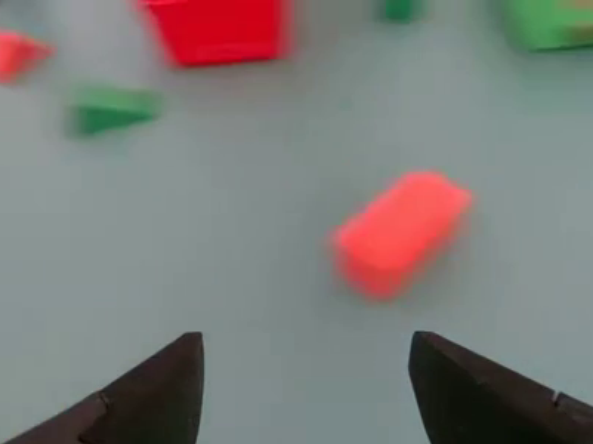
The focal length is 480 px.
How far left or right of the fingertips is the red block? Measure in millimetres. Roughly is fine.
53 right
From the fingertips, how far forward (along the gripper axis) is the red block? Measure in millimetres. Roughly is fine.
116
